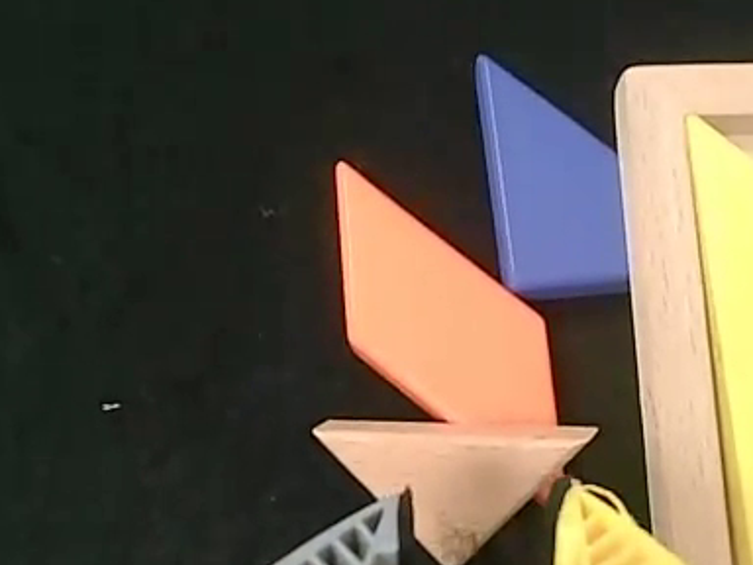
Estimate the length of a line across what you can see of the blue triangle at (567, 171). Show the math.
Real span ≈ 2.4 cm
Opposite edges: (488, 181), (616, 165)
Apparent span = √((616 - 488)² + (181 - 165)²) = 129 px
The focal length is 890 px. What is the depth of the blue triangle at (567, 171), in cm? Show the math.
Depth = focal length · real span / apparent span = 890 · 2.4 / 129 = 16.6 cm
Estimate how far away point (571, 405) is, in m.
0.160
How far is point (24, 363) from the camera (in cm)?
16.3
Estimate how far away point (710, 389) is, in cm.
15.3
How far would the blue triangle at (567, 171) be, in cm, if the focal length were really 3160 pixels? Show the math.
Depth = focal length · real span / apparent span = 3160 · 2.4 / 129 = 58.8 cm
